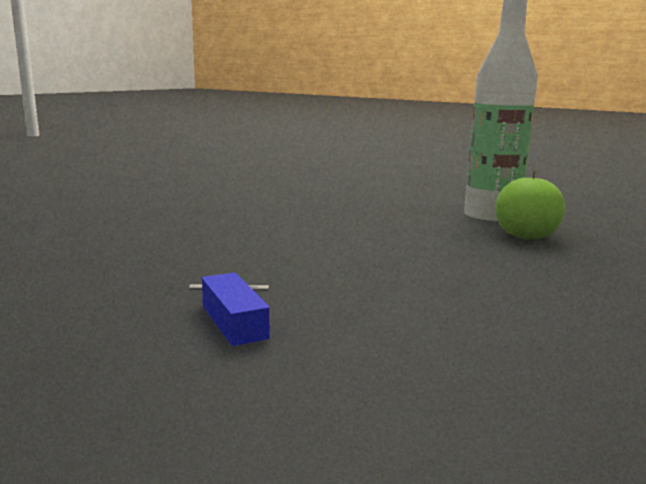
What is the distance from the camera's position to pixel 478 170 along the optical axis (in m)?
0.781

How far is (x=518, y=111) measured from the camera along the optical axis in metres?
0.744

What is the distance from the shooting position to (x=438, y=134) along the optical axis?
1734 mm

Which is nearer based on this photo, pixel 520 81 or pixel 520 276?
pixel 520 276

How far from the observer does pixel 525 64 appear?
73.5cm

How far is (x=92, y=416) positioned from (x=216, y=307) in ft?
0.443

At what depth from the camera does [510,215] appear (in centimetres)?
67.9

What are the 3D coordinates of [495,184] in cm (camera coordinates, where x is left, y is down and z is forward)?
(-22.4, -7.6, 77.2)

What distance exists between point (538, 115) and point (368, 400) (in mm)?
2387

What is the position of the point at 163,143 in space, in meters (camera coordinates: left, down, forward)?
(0.385, -0.237, 1.426)

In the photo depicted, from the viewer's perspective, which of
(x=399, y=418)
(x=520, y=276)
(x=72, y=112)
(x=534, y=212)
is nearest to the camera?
(x=399, y=418)

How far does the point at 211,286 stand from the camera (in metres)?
0.467

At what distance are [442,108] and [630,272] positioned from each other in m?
2.281

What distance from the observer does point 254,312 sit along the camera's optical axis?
0.427 m

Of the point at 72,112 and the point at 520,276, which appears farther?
the point at 72,112

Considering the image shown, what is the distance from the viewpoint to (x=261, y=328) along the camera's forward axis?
43.3cm

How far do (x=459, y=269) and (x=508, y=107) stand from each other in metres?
0.263
